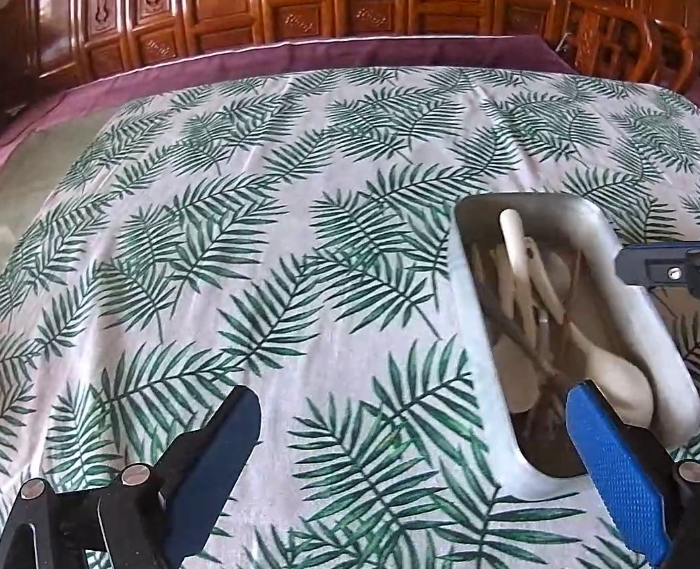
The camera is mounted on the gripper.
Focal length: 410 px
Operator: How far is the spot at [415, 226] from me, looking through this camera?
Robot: 354mm
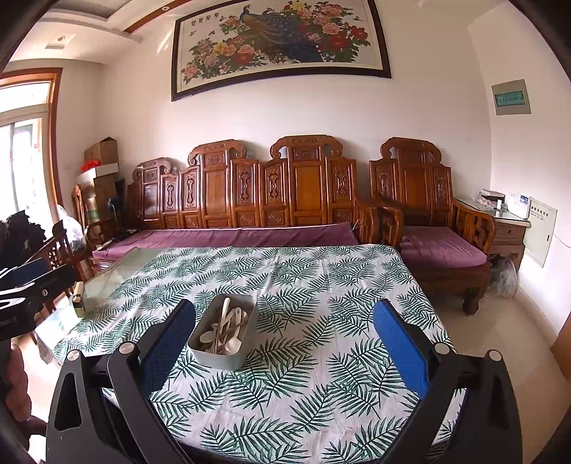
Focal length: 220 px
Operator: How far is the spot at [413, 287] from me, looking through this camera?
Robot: 613mm
